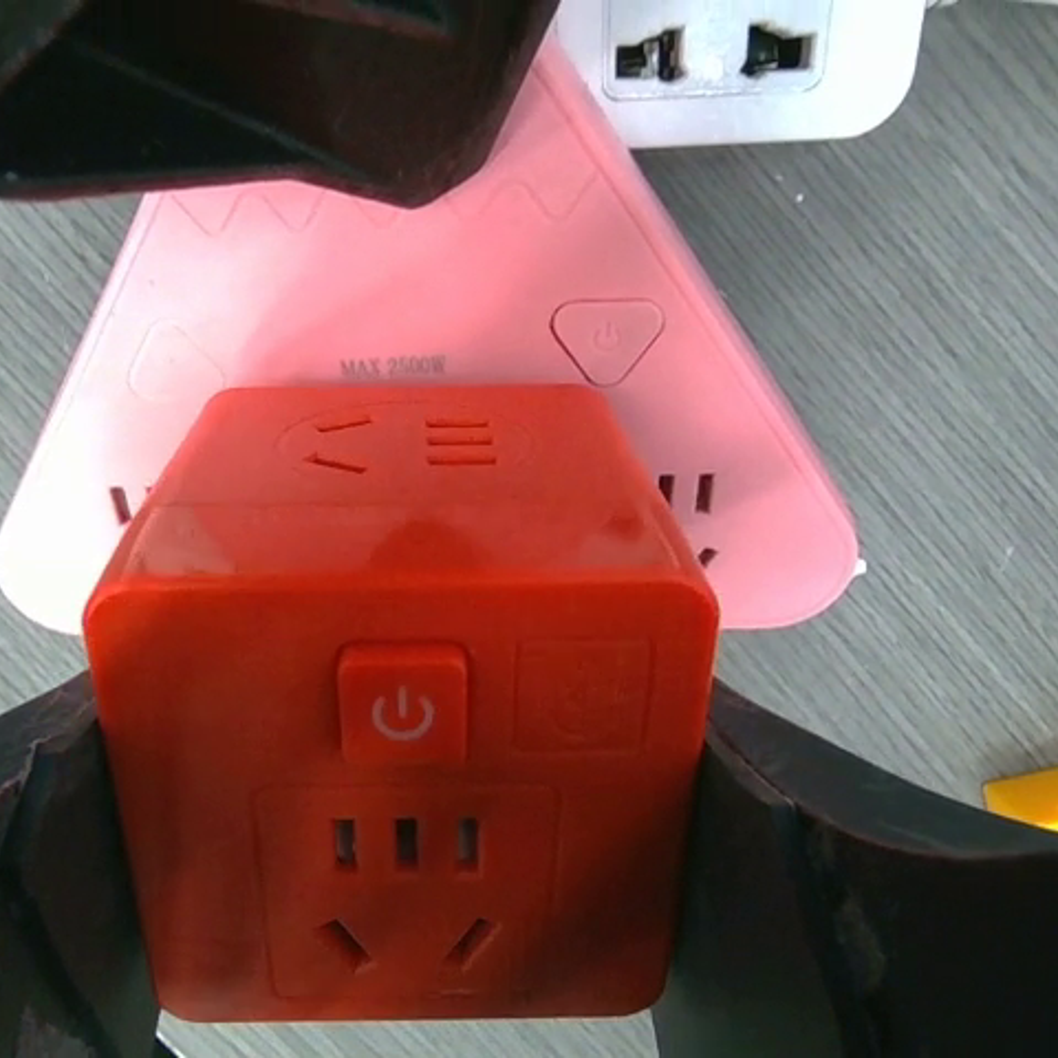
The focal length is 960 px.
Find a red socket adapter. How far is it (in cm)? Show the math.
Pixel: (400, 611)
Edge pixels: (101, 706), (707, 700)
Span in the image = sqrt((707 - 101)^2 + (706 - 700)^2) = 606 px
Real span: about 5.9 cm
Depth = focal length * real span / span in the image = 960 * 5.9 / 606 = 9.3 cm
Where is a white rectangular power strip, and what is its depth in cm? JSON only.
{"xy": [713, 71], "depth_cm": 14.6}
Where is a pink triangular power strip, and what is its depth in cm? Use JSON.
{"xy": [289, 285], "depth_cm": 13.6}
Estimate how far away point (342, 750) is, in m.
0.093
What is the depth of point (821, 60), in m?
0.144
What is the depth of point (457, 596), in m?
0.088
